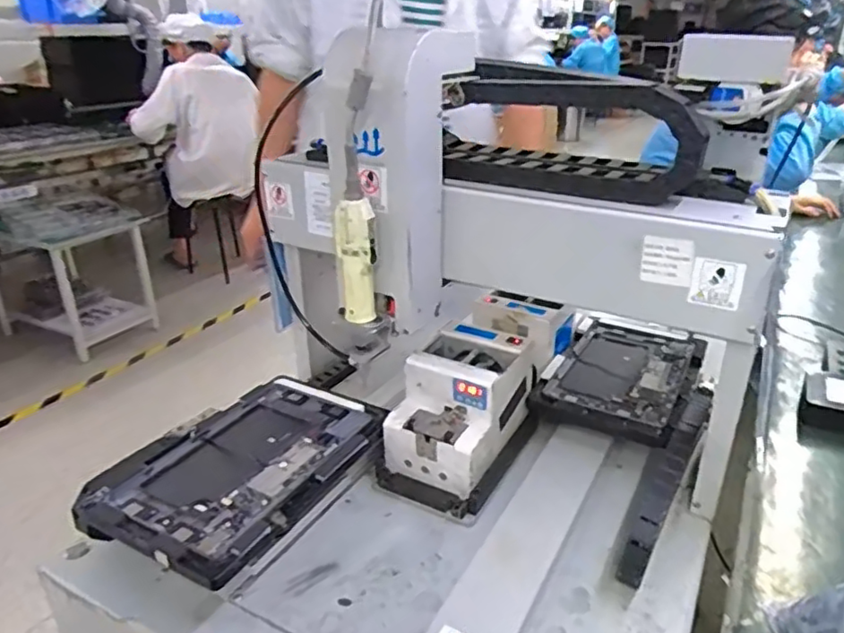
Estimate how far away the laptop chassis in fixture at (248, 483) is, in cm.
72.3
